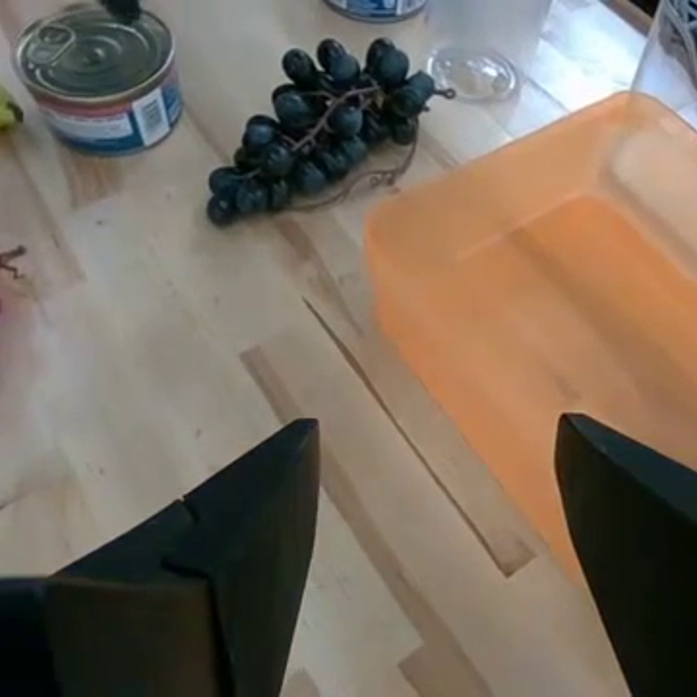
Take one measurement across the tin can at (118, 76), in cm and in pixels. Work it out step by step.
True size ≈ 7.8 cm
Edge pixels: (26, 87), (174, 70)
Apparent size = √((174 − 26)² + (87 − 70)²) = 149 px
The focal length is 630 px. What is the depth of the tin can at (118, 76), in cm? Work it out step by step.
Distance = focal length × true size ÷ apparent size = 630 × 7.8 ÷ 149 = 33.0 cm
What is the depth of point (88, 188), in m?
0.354
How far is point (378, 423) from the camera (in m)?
0.298
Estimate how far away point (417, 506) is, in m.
0.280
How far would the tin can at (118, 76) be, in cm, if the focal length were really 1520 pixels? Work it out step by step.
Distance = focal length × true size ÷ apparent size = 1520 × 7.8 ÷ 149 = 79.6 cm
